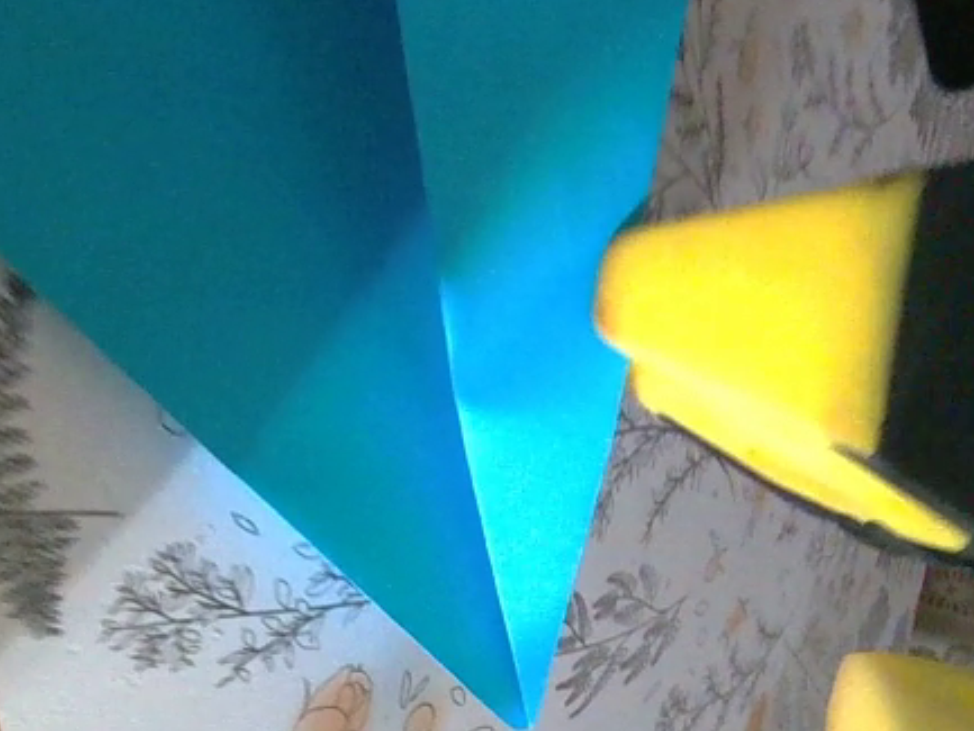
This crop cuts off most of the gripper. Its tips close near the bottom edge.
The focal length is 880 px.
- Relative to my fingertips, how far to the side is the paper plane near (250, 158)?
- Left 0.8 inches.
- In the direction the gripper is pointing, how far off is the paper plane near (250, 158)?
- ~1.6 inches.
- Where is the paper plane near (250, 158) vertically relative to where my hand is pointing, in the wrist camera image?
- Up 2.0 inches.
